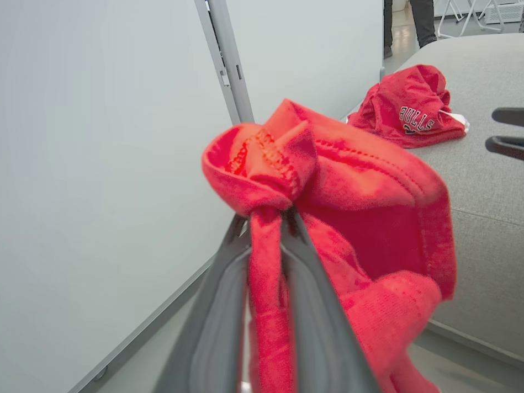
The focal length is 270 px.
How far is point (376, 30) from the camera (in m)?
1.130
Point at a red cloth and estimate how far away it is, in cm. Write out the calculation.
Pixel: (399, 115)
Endpoints: (389, 75), (414, 147)
Size in pixels = sqrt((414 - 389)^2 + (147 - 75)^2) = 76 px
Real size ≈ 13.3 cm
Depth = focal length * real size / size in pixels = 270 * 13.3 / 76 = 47.2 cm
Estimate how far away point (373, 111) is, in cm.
50.0
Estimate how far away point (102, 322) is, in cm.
57.1
